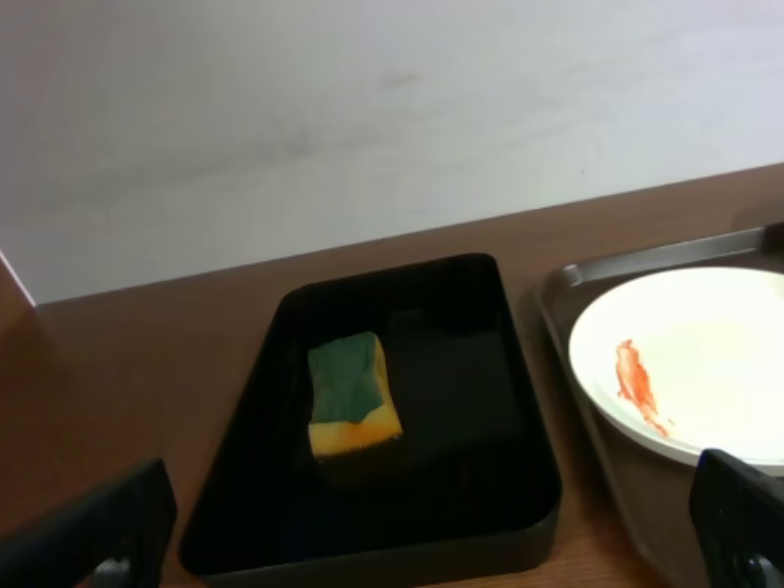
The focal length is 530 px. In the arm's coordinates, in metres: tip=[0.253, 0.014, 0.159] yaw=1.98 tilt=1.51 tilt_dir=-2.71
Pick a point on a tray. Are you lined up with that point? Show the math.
Tray: pixel (575, 281)
Where the gripper would land if lowered straight down: below the picture
Offset right in the picture ~ 0.089 m
Offset up in the picture ~ 0.336 m
Picture right, in the arm's axes = (cos(yaw), sin(yaw)) = (cos(1.98), sin(1.98)) = (-0.398, 0.917)
Picture up, in the arm's axes = (-sin(yaw), cos(yaw)) = (-0.917, -0.398)
Move = offset right * picture right + offset up * picture up = 0.089 * (-0.398, 0.917) + 0.336 * (-0.917, -0.398) = (-0.344, -0.052) m
Target = tip + move = (0.253, 0.014) + (-0.344, -0.052) = (-0.091, -0.038) m
Length of the move = sqrt((-0.344)**2 + (-0.052)**2) = 0.348 m
Lined up (within 0.02 m)? 0.348 >= 0.02, so no
